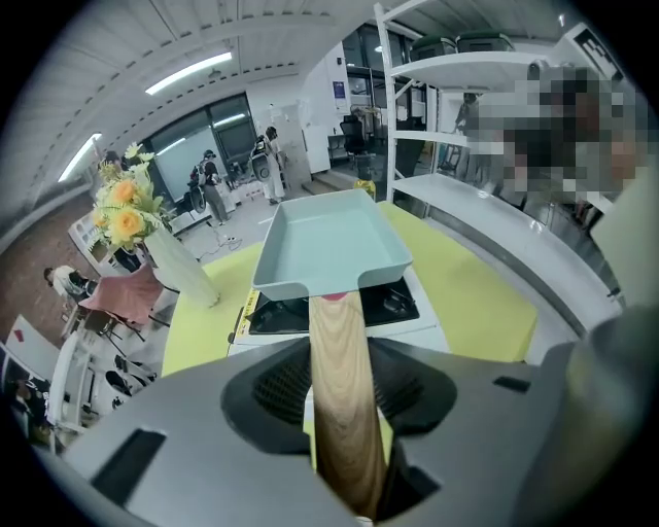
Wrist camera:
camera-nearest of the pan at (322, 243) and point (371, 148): pan at (322, 243)
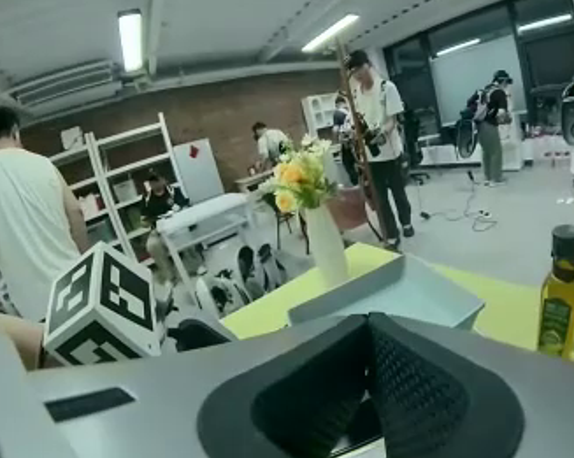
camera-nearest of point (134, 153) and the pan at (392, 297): pan at (392, 297)
